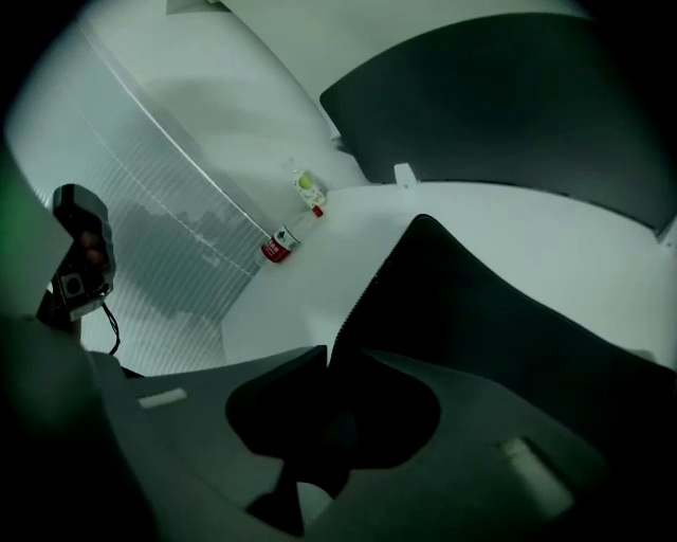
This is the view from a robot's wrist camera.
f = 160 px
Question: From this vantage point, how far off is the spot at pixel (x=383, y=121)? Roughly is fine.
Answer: 22 centimetres.

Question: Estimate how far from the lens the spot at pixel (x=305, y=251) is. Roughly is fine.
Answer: 39 centimetres.

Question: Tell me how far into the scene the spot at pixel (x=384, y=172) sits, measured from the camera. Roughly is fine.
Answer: 33 centimetres.

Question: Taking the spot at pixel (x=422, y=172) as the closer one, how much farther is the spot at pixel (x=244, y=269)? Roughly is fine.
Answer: 24 centimetres.

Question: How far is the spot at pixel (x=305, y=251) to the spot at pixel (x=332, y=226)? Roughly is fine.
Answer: 9 centimetres.

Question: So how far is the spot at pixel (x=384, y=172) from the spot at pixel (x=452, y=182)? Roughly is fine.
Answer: 15 centimetres.

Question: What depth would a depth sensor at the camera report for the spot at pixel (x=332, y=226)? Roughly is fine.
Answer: 38 centimetres.

